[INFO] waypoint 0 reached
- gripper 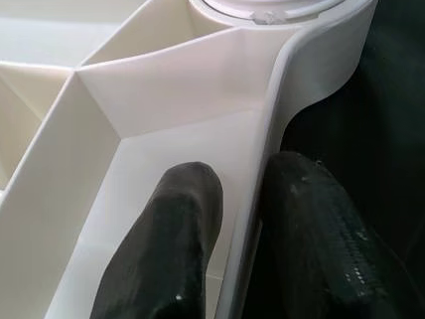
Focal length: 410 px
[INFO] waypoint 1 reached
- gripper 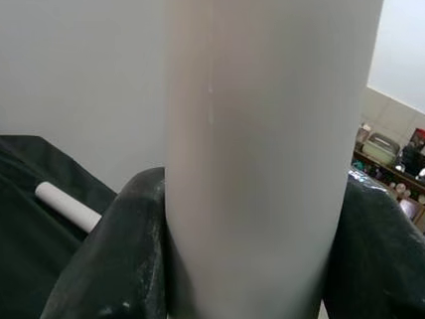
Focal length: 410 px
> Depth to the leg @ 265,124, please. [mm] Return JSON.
{"answer_mm": 57}
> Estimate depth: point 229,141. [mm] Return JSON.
{"answer_mm": 58}
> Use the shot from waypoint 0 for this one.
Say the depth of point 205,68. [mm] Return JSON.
{"answer_mm": 126}
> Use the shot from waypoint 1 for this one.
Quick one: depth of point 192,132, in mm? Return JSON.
{"answer_mm": 61}
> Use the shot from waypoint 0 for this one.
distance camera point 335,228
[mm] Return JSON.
{"answer_mm": 64}
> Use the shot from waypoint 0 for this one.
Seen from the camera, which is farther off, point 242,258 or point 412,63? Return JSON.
{"answer": "point 412,63"}
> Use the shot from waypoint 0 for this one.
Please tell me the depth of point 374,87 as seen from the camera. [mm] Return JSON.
{"answer_mm": 131}
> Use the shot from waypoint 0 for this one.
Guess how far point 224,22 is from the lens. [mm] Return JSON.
{"answer_mm": 118}
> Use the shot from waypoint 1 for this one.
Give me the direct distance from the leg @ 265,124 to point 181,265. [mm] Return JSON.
{"answer_mm": 29}
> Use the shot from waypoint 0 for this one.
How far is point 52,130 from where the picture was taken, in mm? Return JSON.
{"answer_mm": 122}
